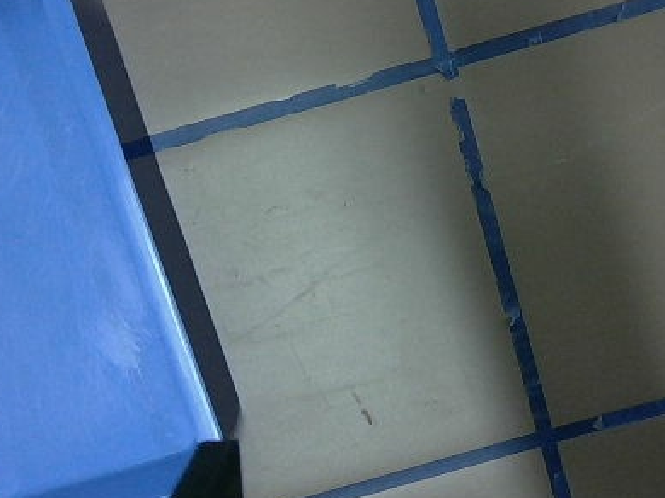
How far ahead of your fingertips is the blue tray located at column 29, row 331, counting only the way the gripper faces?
It's 29.8 centimetres.
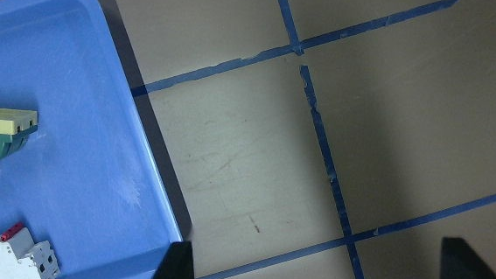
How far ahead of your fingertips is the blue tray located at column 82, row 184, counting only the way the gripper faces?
It's 29.7 centimetres.
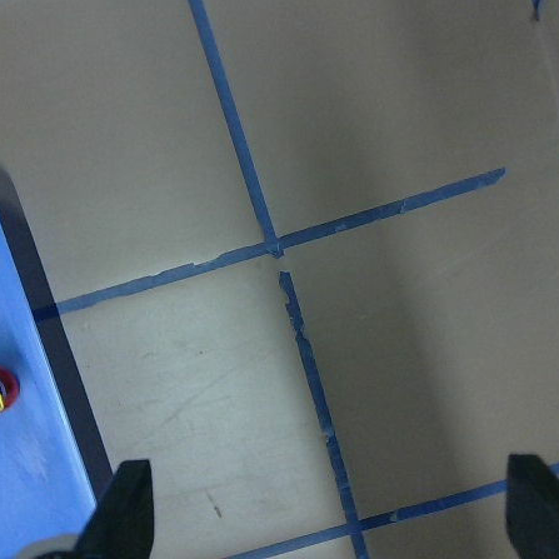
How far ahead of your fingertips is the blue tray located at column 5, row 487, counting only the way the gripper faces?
It's 29.4 centimetres.
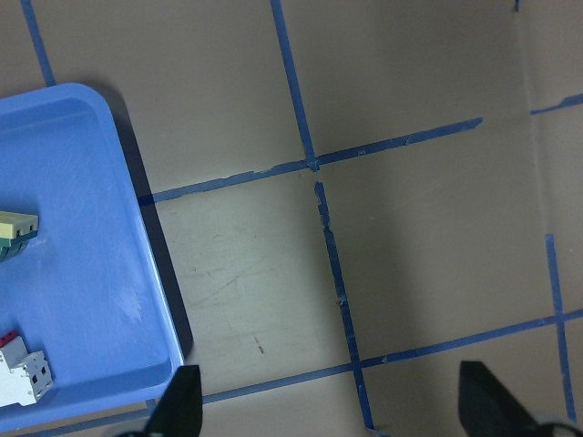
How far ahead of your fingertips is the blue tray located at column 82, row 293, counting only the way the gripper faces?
It's 29.7 centimetres.
